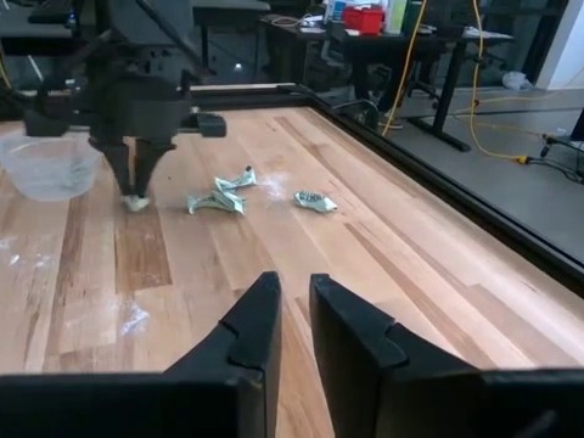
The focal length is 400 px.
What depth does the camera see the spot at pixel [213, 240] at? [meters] I'd say 0.365 meters.
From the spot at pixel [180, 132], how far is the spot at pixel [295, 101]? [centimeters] Around 42.3 centimeters.
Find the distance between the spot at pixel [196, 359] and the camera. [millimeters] 61 millimeters.
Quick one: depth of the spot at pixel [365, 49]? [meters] The depth is 2.485 meters.
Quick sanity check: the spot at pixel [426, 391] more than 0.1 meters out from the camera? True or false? false
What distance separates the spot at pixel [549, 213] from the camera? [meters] 2.294 meters, roughly.
